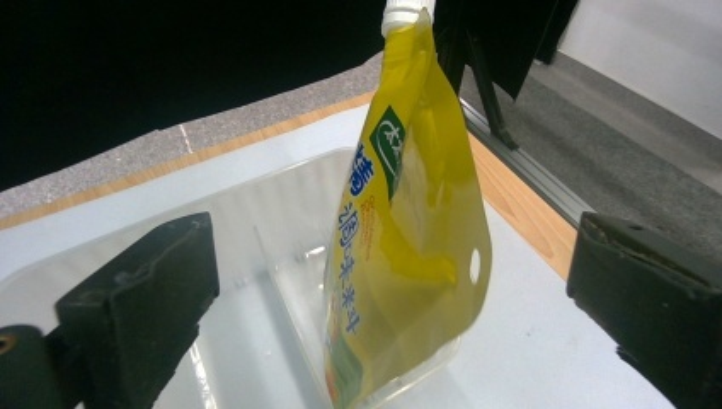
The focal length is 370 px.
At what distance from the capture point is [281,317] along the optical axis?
0.908 feet

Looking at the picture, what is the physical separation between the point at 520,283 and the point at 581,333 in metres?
0.052

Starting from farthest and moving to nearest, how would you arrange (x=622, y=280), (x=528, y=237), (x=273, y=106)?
(x=273, y=106) > (x=528, y=237) > (x=622, y=280)

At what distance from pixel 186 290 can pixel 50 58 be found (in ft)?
3.725

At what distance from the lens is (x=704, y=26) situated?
111.6cm

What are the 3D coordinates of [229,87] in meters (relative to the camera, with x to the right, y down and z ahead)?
(-0.420, -0.372, 1.182)

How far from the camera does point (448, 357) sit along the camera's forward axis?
240 millimetres

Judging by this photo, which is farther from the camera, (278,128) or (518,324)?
(278,128)

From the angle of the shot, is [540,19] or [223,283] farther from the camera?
[540,19]

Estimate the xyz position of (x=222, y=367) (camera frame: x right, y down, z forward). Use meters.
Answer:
(-0.096, 0.113, 0.256)

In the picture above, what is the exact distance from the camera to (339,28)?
122.6cm

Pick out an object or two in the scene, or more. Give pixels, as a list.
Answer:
- clear plastic tray (256, 256)
- yellow pouch (406, 230)

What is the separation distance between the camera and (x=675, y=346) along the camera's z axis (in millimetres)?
63

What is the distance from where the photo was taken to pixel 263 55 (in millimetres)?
1156

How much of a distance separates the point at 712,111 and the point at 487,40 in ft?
2.495

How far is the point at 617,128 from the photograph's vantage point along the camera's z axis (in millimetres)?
1356

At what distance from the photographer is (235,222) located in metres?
0.253

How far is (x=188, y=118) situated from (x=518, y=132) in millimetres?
1150
